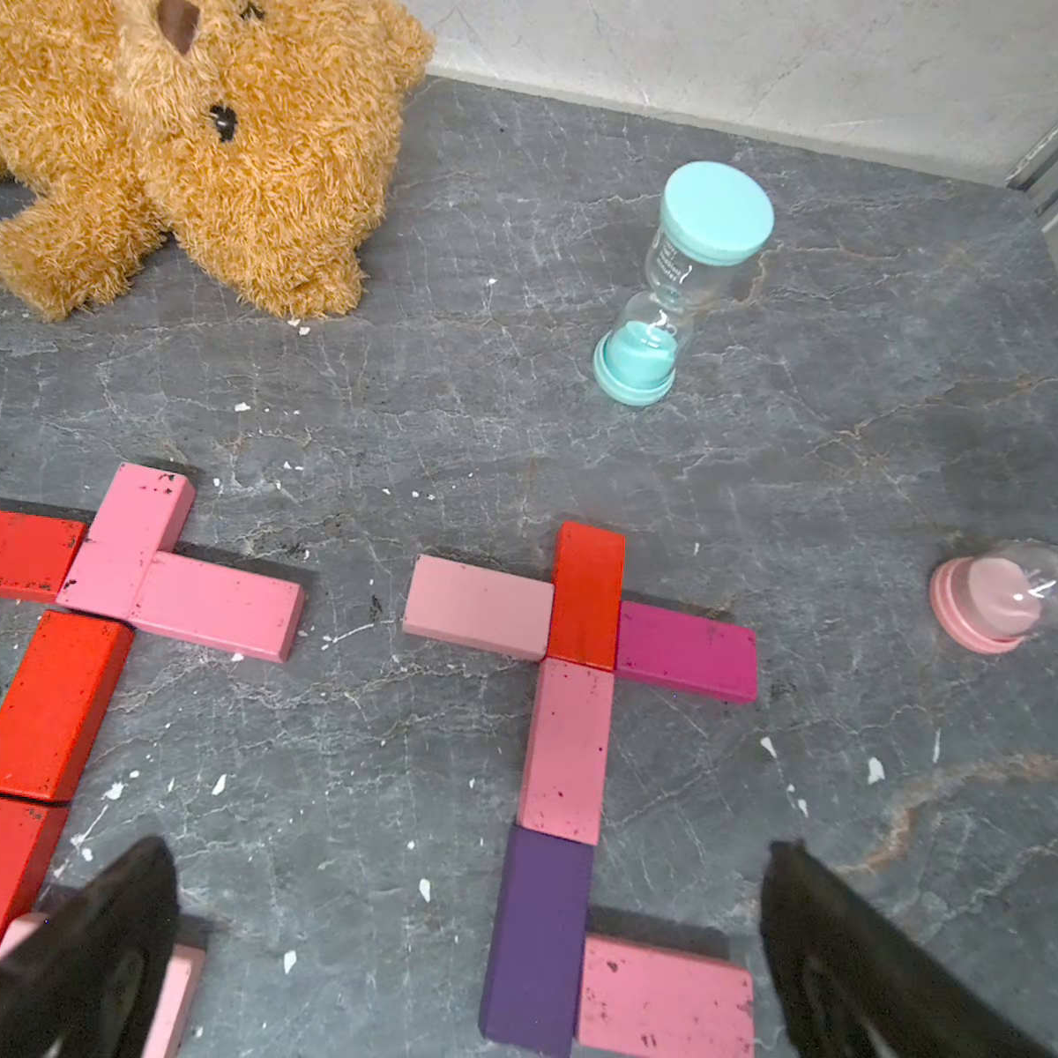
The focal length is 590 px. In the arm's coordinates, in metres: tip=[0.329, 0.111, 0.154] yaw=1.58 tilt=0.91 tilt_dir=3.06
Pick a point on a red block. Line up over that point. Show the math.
Red block: at (41, 736)
Where the gripper would land: (437, 849)
Gap right in the picture ≈ -0.143 m
Gap up in the picture ≈ 0.033 m
Picture right, in the arm's axes = (cos(yaw), sin(yaw)) = (cos(1.58), sin(1.58)) = (-0.009, 1.000)
Picture up, in the arm's axes = (-sin(yaw), cos(yaw)) = (-1.000, -0.009)
Move = gap right × picture right + gap up × picture up = -0.143 × (-0.009, 1.000) + 0.033 × (-1.000, -0.009) = (-0.032, -0.143) m
Goal = tip + move = (0.329, 0.111) + (-0.032, -0.143) = (0.297, -0.032) m
Distance to move = √((-0.032)² + (-0.143)²) = 0.147 m
Already lined up (within 0.02 m)? 0.147 ≥ 0.02, so no
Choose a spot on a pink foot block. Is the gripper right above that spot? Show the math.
Pink foot block: at (476, 607)
Where the gripper would land: (437, 849)
Gap right in the picture ≈ 0.013 m
Gap up in the picture ≈ 0.084 m
Picture right, in the arm's axes = (cos(yaw), sin(yaw)) = (cos(1.58), sin(1.58)) = (-0.009, 1.000)
Picture up, in the arm's axes = (-sin(yaw), cos(yaw)) = (-1.000, -0.009)
Move = gap right × picture right + gap up × picture up = 0.013 × (-0.009, 1.000) + 0.084 × (-1.000, -0.009) = (-0.084, 0.012) m
Goal = tip + move = (0.329, 0.111) + (-0.084, 0.012) = (0.245, 0.123) m
Distance to move = √((-0.084)² + 0.012²) = 0.085 m
Lined up (within 0.02 m)? 0.085 ≥ 0.02, so no
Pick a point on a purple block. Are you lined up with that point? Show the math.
Purple block: at (529, 1004)
Where the gripper would land: (437, 849)
Gap right in the picture ≈ 0.032 m
Gap up in the picture ≈ -0.043 m
Picture right, in the arm's axes = (cos(yaw), sin(yaw)) = (cos(1.58), sin(1.58)) = (-0.009, 1.000)
Picture up, in the arm's axes = (-sin(yaw), cos(yaw)) = (-1.000, -0.009)
Move = gap right × picture right + gap up × picture up = 0.032 × (-0.009, 1.000) + (-0.043) × (-1.000, -0.009) = (0.043, 0.032) m
Goal = tip + move = (0.329, 0.111) + (0.043, 0.032) = (0.372, 0.143) m
Distance to move = √(0.043² + 0.032²) = 0.054 m
Lined up (within 0.02 m)? 0.054 ≥ 0.02, so no
